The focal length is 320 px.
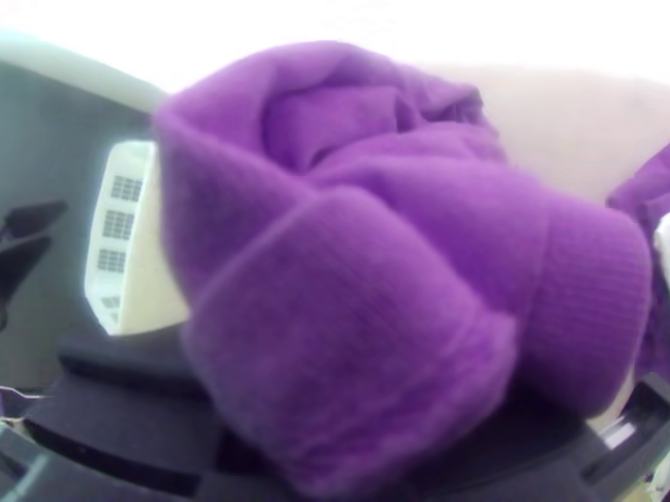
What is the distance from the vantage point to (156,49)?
619 mm

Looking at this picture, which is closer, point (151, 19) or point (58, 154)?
point (151, 19)

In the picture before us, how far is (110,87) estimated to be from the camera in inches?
41.85

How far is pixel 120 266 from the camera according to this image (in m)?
0.990

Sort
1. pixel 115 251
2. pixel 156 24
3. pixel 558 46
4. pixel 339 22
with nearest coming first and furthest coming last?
pixel 558 46 < pixel 339 22 < pixel 156 24 < pixel 115 251

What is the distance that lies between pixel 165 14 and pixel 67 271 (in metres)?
1.277

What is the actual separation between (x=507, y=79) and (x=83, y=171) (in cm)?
170.2

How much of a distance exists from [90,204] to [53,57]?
2.589 feet

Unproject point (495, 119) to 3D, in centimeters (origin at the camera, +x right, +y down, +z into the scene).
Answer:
(17.7, -13.5, 29.3)

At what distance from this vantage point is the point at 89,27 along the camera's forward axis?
1.593 feet

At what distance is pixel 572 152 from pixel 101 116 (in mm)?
1776

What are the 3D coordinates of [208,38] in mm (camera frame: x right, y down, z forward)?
(-272, -462, 547)

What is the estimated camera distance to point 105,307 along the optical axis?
84.0cm

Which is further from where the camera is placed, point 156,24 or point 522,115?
point 156,24

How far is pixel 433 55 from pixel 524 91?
0.416 ft

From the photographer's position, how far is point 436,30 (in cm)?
33.1

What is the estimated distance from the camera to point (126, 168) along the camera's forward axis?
35.88 inches

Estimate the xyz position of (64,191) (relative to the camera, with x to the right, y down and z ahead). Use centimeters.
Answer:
(-130.2, -24.9, 111.7)

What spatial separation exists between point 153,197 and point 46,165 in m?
1.027

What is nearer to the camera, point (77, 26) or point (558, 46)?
point (558, 46)

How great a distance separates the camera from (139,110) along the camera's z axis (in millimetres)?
1327

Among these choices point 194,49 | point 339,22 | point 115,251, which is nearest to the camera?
point 339,22

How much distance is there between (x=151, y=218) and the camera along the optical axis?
65.0cm
